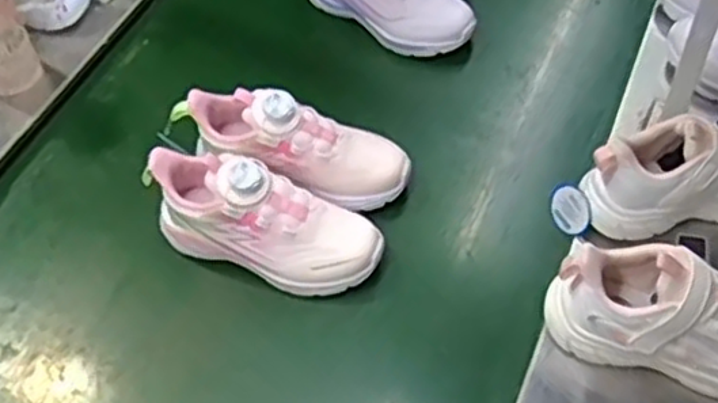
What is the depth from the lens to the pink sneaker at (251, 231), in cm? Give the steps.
Edges: (146, 166), (383, 254)
Real size across the line of sight ≈ 22.9 cm
Apparent size = √((383 - 146)² + (254 - 166)²) = 253 px
Focal length ≈ 840 px
Distance = focal length × real size / apparent size = 840 × 22.9 / 253 = 76.0 cm
